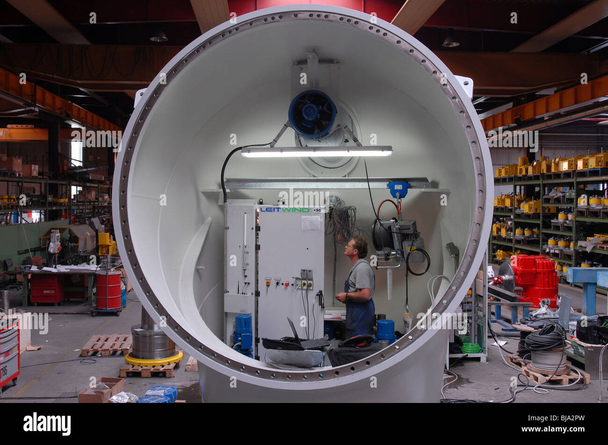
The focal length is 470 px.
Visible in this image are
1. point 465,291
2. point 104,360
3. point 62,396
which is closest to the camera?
point 465,291

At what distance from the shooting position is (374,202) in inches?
186

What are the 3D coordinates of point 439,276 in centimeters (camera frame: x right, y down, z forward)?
(114, 45, 391)

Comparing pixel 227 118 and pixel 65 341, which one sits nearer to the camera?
pixel 227 118

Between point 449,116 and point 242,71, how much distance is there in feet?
4.68

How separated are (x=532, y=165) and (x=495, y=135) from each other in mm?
1232

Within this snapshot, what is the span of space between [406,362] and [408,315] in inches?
86.0

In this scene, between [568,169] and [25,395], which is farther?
[568,169]

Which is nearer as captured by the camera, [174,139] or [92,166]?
[174,139]

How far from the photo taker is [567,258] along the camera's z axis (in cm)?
1078

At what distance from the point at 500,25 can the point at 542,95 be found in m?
6.03

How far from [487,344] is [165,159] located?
548cm

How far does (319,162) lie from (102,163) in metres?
18.6

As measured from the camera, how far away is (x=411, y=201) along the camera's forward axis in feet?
14.6

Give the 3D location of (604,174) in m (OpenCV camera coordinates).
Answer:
(6.08, -0.96, 9.45)

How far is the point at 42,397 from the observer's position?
4.66 m

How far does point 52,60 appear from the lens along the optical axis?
7852mm

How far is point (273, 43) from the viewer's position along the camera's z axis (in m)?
2.92

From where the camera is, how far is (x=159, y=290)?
7.92 feet

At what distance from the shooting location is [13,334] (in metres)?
4.90

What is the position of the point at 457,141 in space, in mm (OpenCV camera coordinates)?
(926, -492, 2828)

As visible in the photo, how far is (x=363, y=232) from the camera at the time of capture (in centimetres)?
500

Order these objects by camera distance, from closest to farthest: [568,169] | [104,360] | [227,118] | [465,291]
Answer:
[465,291] < [227,118] < [104,360] < [568,169]
